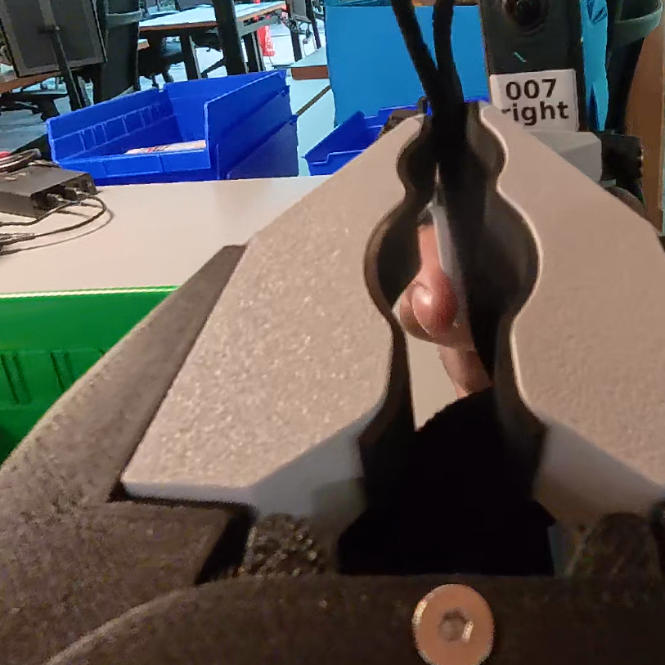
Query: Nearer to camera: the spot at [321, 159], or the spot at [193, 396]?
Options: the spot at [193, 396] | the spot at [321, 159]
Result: the spot at [193, 396]
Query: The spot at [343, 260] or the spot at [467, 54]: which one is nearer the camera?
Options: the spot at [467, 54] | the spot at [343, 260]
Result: the spot at [343, 260]
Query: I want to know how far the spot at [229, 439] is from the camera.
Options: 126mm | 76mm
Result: 76mm
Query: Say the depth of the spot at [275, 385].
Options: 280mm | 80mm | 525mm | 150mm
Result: 80mm
